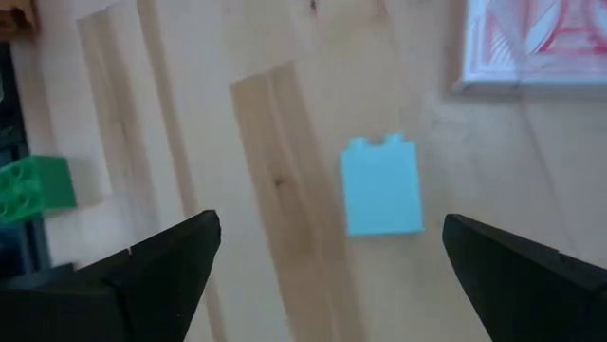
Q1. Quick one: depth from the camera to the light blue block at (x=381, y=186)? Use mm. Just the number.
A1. 136

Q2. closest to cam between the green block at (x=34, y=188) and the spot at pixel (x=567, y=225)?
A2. spot at pixel (x=567, y=225)

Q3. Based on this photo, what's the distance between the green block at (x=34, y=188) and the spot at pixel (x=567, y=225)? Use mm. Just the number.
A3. 270

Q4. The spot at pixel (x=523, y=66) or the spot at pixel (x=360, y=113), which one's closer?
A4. spot at pixel (x=523, y=66)

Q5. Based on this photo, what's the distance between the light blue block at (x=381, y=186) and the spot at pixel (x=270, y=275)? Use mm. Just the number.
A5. 73

